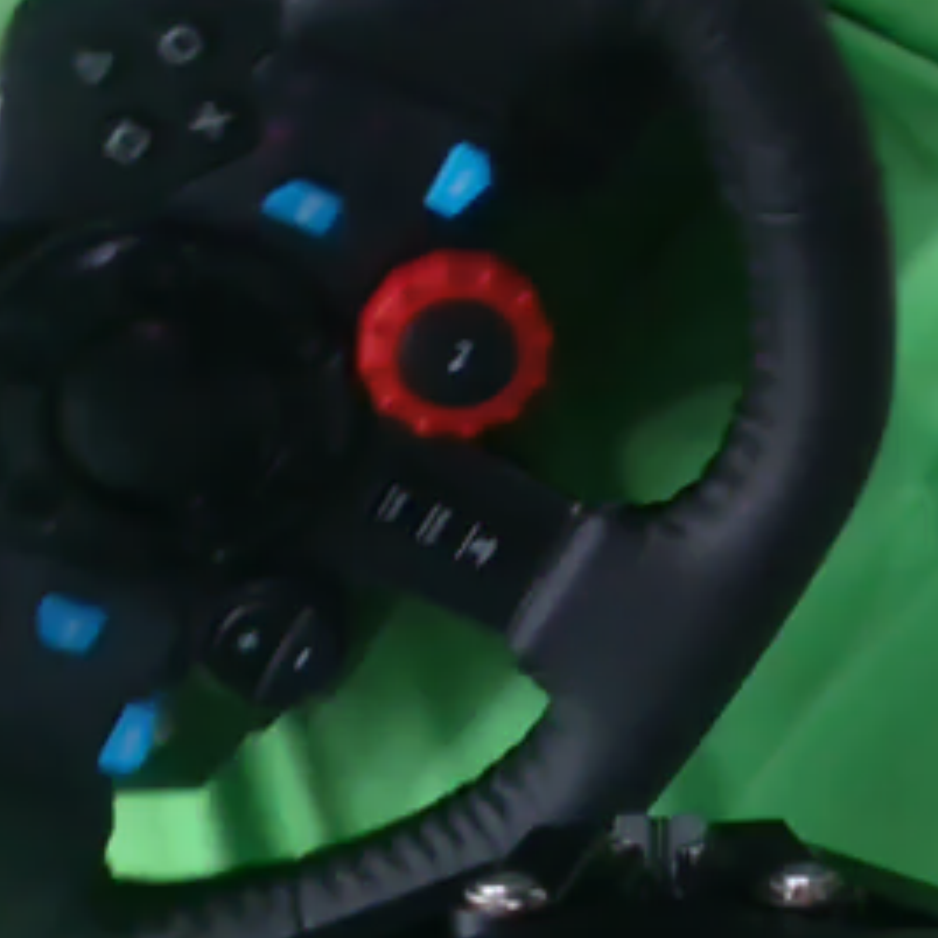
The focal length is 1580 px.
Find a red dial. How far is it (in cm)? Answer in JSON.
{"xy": [456, 337], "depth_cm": 29.8}
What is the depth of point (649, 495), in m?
0.415
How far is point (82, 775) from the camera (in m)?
0.313
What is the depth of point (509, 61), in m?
0.275
